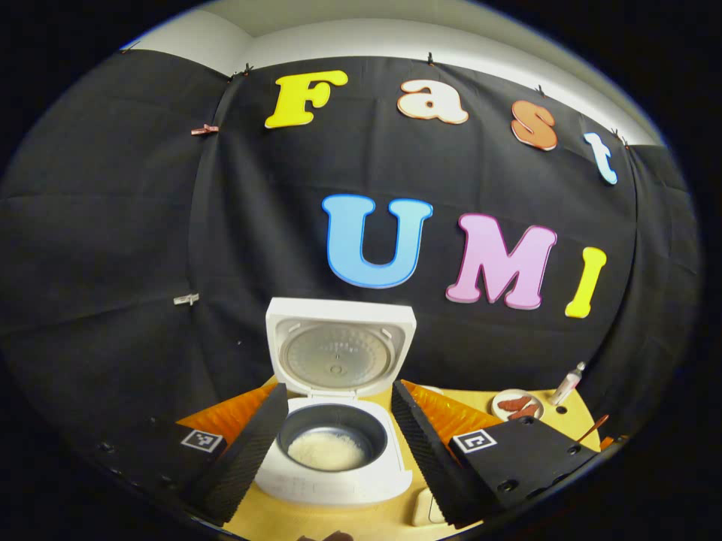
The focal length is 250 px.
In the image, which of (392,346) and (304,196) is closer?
(392,346)

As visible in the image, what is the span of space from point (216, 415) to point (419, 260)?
68.3 cm

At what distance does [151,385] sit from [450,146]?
137.1cm

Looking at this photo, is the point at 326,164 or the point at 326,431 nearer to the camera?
the point at 326,431

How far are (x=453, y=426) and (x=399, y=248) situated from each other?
2.129 feet

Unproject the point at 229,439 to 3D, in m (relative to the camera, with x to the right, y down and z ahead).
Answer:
(-0.053, 0.082, 0.066)

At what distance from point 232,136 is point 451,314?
104.8 centimetres

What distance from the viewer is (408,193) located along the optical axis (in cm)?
67.2

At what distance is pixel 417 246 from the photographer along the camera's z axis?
70.0 centimetres

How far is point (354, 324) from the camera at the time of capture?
0.366 m

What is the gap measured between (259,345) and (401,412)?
2.814 ft

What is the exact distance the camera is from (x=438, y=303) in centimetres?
72.0

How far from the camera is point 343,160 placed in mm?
680

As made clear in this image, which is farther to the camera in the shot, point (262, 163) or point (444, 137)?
point (262, 163)

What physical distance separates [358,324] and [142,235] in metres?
0.731

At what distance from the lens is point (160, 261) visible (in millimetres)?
596

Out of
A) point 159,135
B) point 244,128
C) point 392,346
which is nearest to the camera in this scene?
point 392,346

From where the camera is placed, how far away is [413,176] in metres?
0.658

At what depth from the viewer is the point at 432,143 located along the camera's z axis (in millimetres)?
622

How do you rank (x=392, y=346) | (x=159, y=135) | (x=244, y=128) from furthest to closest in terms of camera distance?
1. (x=244, y=128)
2. (x=159, y=135)
3. (x=392, y=346)

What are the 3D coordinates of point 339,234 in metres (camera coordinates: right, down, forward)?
(-0.065, -0.128, 0.730)

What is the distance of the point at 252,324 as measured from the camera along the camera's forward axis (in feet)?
2.648

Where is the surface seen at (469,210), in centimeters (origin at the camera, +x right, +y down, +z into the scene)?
(32.8, -20.4, 64.7)
